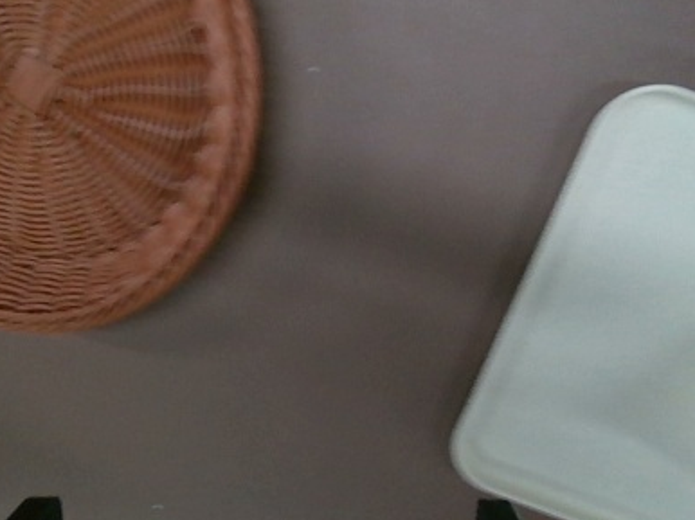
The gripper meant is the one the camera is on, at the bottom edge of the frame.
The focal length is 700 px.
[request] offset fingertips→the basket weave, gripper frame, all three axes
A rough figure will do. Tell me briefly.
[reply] Move the gripper 18cm left, 16cm up and 28cm forward.
